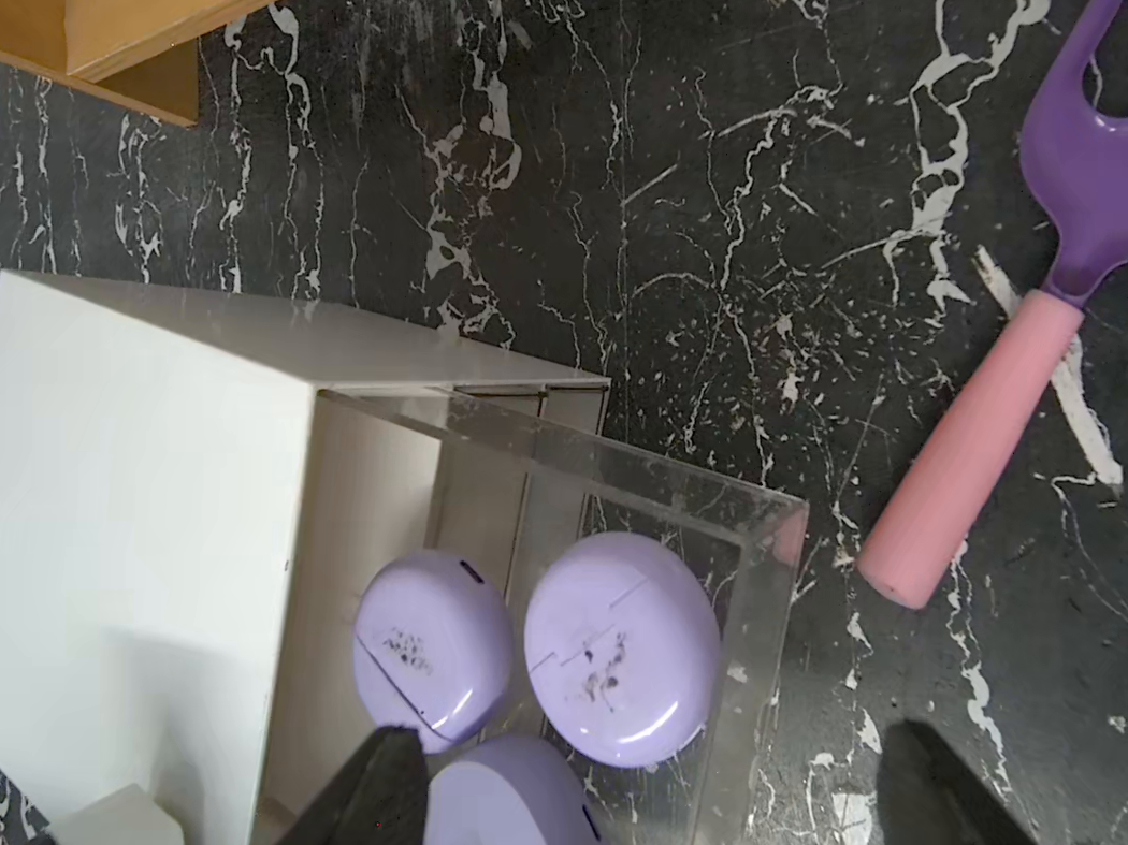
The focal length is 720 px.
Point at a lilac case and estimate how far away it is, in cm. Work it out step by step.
Location: (430, 620)
Edges: (360, 607), (505, 690)
Size in pixels = √((505 − 360)² + (690 − 607)²) = 167 px
Physical size ≈ 4.7 cm
Distance = focal length × physical size / size in pixels = 720 × 4.7 / 167 = 20.3 cm
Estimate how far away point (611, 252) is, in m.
0.308
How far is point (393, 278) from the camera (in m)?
0.367
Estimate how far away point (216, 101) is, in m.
0.436
